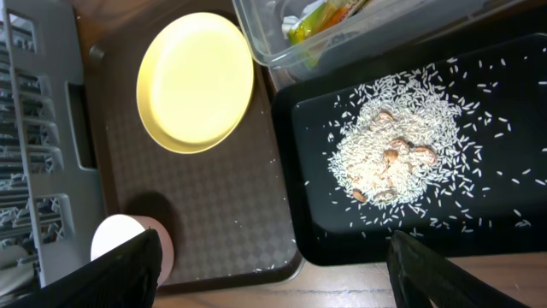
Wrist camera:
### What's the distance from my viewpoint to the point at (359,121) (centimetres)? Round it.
30

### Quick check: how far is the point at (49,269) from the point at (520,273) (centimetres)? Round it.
51

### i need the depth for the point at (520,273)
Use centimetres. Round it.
25

